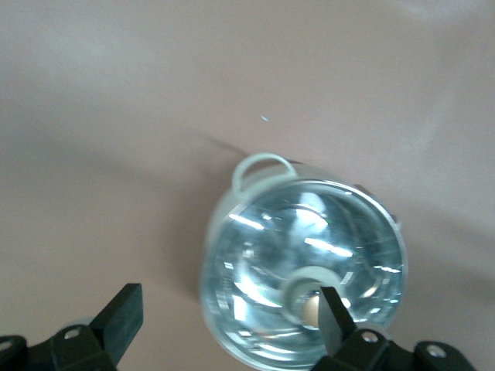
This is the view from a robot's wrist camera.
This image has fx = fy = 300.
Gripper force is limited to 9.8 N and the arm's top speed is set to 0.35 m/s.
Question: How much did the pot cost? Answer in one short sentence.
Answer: The photo can't tell us what the pot cost.

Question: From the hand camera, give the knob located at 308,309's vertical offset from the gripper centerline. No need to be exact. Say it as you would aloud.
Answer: Down by sixty-six millimetres.

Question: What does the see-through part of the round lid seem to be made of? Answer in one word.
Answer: Glass

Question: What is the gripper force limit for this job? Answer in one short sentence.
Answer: The gripper force limit is 9.8 N.

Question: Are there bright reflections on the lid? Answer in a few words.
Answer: Yes, there are several.

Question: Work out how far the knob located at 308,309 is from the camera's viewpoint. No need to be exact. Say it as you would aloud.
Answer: Two hundred ninety-one millimetres.

